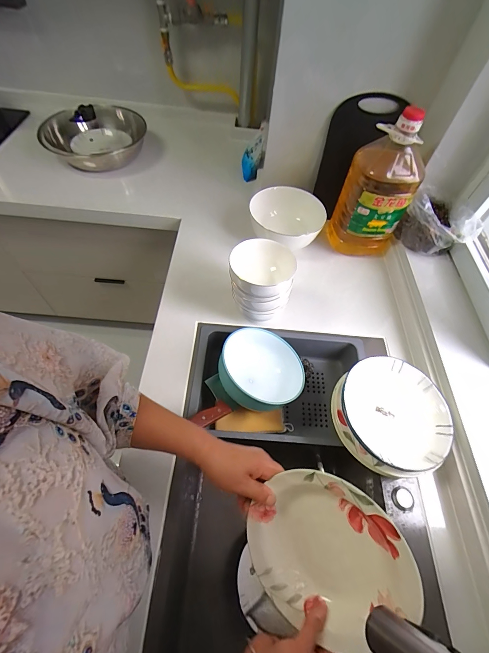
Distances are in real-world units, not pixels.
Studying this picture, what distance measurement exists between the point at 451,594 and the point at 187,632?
1.710 ft

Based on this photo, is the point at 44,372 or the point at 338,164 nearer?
the point at 44,372

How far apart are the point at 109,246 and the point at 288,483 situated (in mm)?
1001

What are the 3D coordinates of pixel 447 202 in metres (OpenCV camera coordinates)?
(0.518, -0.316, 0.771)

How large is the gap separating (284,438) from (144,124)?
3.815ft

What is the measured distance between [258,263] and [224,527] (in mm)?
634

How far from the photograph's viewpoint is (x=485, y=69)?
577mm

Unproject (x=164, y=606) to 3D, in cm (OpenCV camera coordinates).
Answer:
(-17.4, 60.8, 65.8)

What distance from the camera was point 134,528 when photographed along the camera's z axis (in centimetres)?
32.7

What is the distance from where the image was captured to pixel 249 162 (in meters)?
1.032

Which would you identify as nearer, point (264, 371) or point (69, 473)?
point (69, 473)

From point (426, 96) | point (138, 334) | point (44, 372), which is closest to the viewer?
point (44, 372)

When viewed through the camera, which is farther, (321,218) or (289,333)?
(321,218)

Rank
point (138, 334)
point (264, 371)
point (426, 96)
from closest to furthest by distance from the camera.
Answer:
point (264, 371) → point (426, 96) → point (138, 334)

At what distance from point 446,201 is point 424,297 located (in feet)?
0.871

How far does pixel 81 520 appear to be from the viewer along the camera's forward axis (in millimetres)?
249

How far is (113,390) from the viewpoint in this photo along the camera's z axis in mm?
379

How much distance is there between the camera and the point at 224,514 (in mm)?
747

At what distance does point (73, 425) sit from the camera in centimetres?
28.4

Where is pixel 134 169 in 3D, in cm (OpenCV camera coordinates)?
(-37.6, -53.9, 103.7)

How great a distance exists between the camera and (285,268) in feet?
2.061

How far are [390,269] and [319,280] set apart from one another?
0.203 meters

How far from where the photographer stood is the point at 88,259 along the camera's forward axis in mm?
1144
